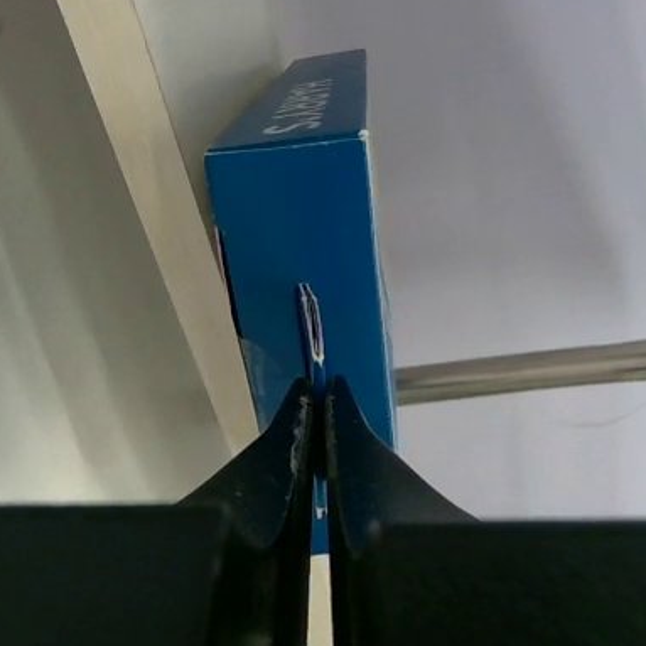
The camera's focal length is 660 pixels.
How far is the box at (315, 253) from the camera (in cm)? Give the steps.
Real span ~ 3.3 cm
Endpoints: (222, 262), (377, 248)
Apparent span = sqrt((377 - 222)**2 + (262 - 248)**2) = 156 px
Depth = focal length * real span / apparent span = 660 * 3.3 / 156 = 14.0 cm
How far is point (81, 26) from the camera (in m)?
0.13
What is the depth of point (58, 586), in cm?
3.1
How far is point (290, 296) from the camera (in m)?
0.14
